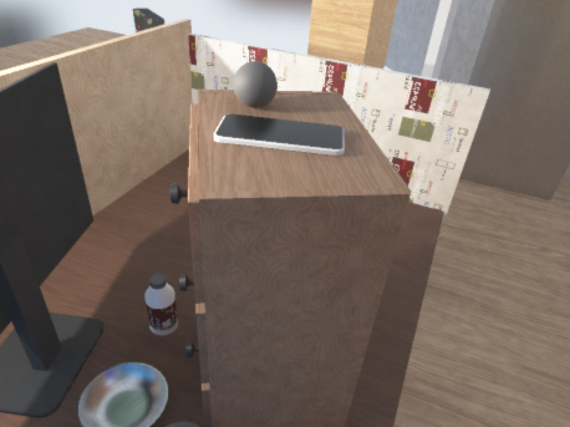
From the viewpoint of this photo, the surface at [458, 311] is 2.062 meters away.
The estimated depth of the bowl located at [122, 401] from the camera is 0.755 meters.
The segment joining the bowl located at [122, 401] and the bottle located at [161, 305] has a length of 0.180 meters.
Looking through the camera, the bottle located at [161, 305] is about 0.840 meters away.
